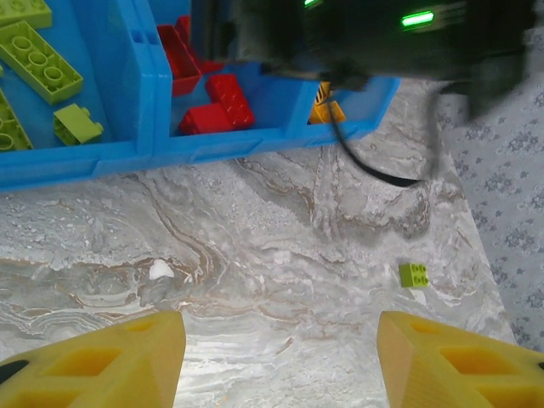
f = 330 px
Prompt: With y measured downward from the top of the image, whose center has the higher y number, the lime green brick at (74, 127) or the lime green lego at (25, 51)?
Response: The lime green brick

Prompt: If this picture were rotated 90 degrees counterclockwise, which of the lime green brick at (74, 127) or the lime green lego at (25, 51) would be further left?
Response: The lime green lego

